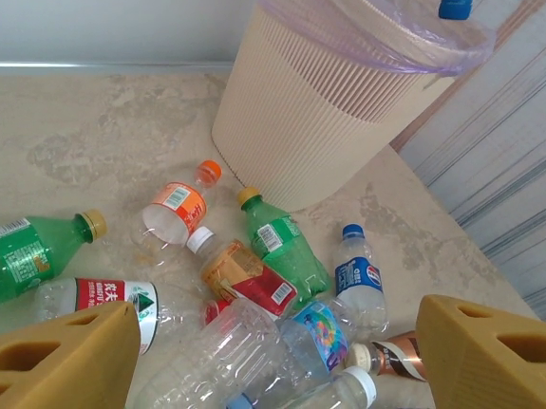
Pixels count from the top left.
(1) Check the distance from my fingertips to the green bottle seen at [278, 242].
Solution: 33.9 cm
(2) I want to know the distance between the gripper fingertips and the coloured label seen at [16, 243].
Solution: 29.7 cm
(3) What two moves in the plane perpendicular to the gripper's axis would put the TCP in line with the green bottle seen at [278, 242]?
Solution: 0.5 cm to the right, 18.3 cm down
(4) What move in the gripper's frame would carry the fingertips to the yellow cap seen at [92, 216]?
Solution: 17.9 cm to the left, 12.1 cm down, 23.9 cm forward
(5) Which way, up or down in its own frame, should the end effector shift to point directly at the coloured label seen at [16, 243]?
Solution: Down
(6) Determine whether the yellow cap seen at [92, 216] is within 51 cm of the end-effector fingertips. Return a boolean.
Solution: True
